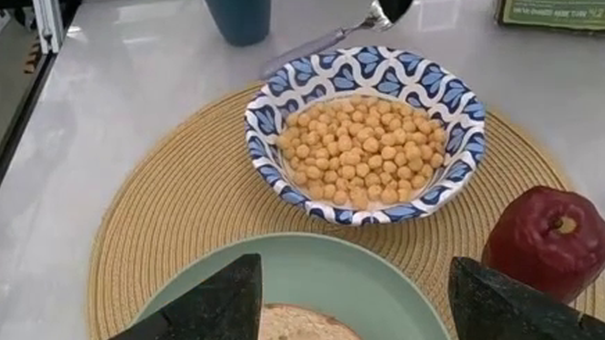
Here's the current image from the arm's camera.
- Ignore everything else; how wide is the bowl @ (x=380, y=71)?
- 17.0 centimetres
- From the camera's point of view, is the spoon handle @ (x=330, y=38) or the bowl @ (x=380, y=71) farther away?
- Looks like the spoon handle.
